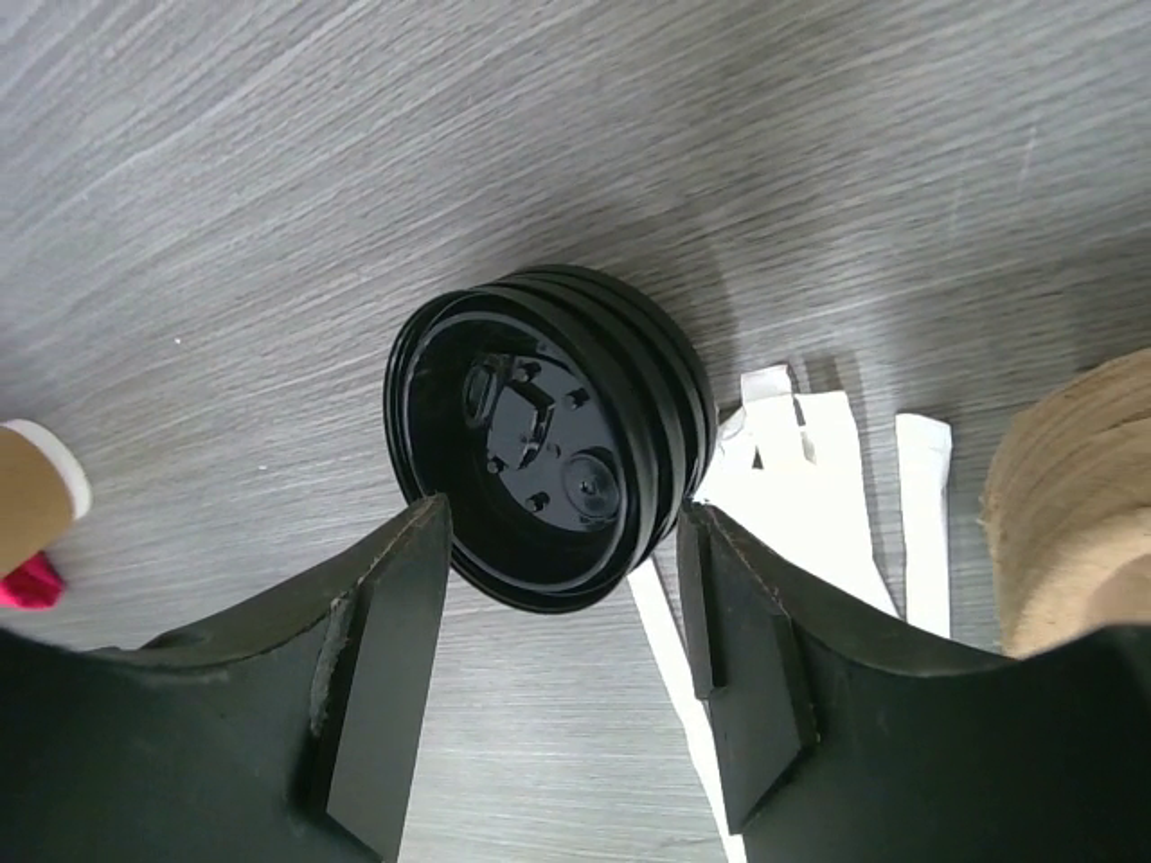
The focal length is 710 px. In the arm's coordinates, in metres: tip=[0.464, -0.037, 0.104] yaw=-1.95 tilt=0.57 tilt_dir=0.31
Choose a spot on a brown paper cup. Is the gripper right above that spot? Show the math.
Brown paper cup: at (45, 493)
Going straight down, the gripper lands at: (600, 470)
Error right in the image ≈ -0.313 m
Error up in the image ≈ -0.102 m
Image right, in the arm's axes = (cos(yaw), sin(yaw)) = (cos(-1.95), sin(-1.95)) = (-0.370, -0.929)
Image up, in the arm's axes = (-sin(yaw), cos(yaw)) = (0.929, -0.370)
Move = error right * image right + error up * image up = -0.313 * (-0.370, -0.929) + (-0.102) * (0.929, -0.370) = (0.021, 0.329) m
New position = tip + move = (0.464, -0.037) + (0.021, 0.329) = (0.485, 0.292) m
Length of the move = sqrt(0.021^2 + 0.329^2) = 0.330 m
Lined up (within 0.02 m)? 0.330 >= 0.02, so no
